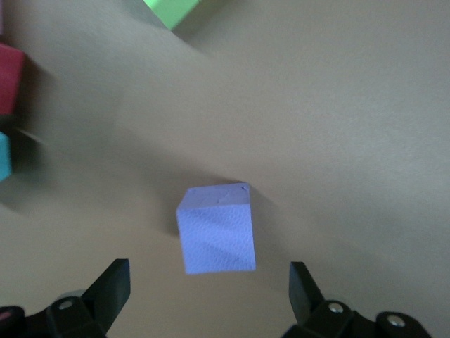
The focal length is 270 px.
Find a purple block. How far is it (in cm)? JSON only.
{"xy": [216, 228], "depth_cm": 21.3}
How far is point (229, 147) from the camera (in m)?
0.263
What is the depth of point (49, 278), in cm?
30.5
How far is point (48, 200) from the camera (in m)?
0.281
